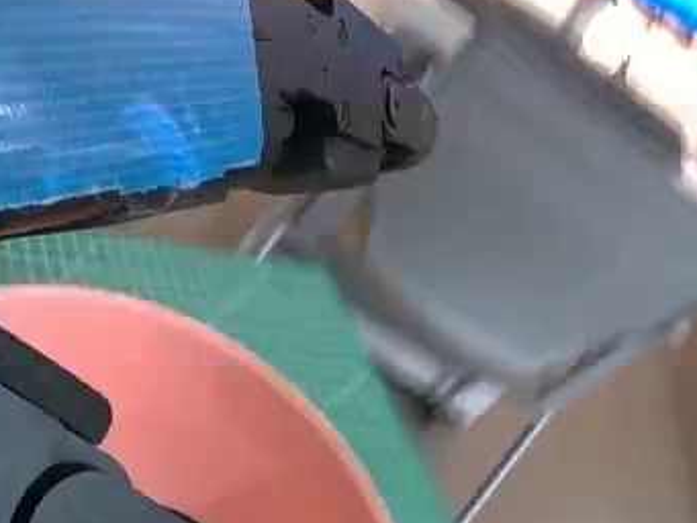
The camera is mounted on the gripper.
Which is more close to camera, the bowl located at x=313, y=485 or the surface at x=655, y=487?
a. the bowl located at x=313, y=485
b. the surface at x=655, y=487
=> a. the bowl located at x=313, y=485
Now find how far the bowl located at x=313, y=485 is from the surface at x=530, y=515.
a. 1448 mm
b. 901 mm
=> a. 1448 mm
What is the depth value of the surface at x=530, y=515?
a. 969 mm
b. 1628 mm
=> b. 1628 mm
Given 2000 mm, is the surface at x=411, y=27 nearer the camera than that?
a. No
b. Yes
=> b. Yes
